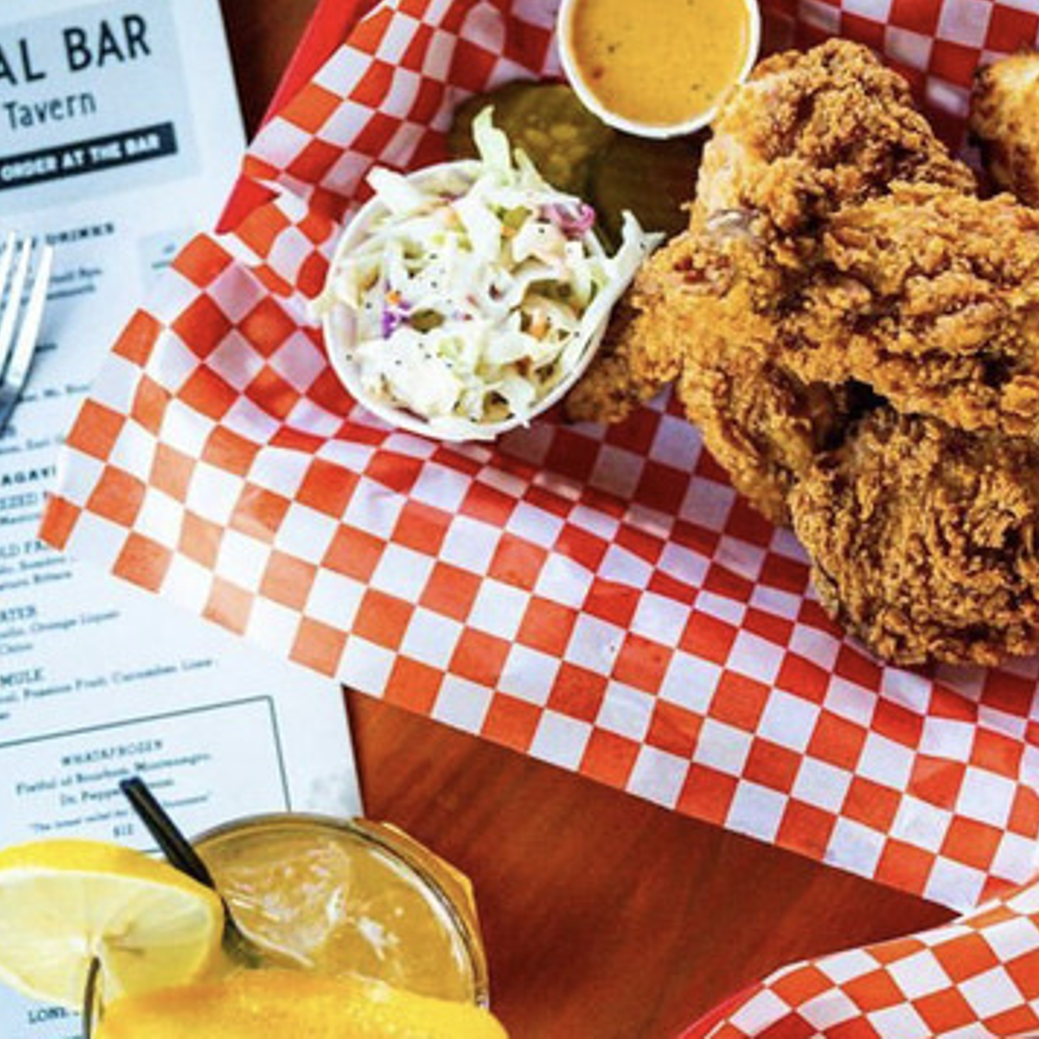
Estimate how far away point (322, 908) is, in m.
0.661
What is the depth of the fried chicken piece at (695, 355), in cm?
65.8
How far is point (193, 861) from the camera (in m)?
0.615
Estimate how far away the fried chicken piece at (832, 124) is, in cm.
64.4
